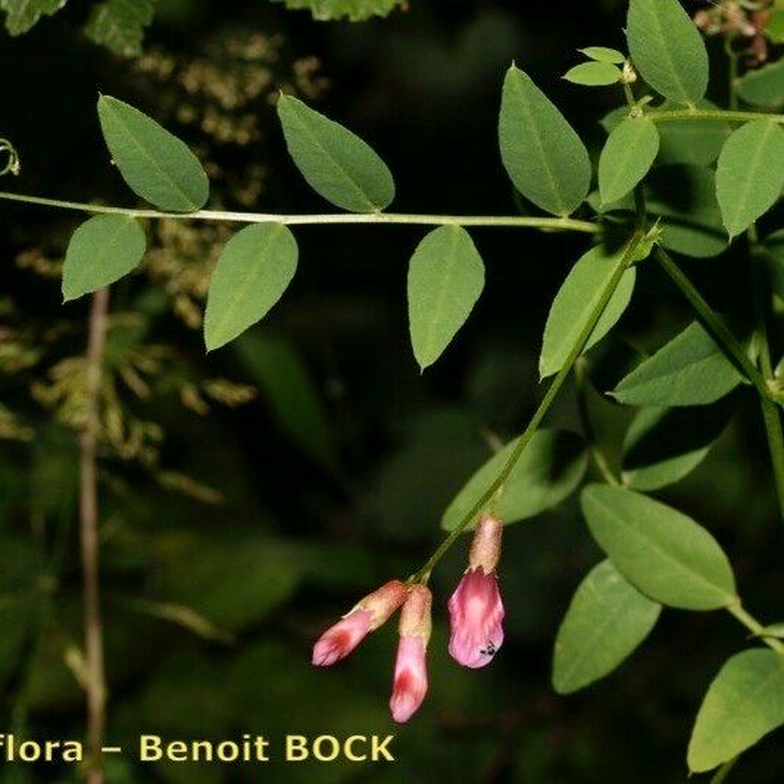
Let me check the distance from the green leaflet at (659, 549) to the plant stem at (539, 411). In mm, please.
40
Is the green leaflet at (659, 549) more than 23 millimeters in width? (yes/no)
no
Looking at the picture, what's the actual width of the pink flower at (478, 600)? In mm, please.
5
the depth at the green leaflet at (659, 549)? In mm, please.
234
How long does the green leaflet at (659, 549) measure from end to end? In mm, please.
21
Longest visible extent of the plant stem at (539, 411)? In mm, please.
40
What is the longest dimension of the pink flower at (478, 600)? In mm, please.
15
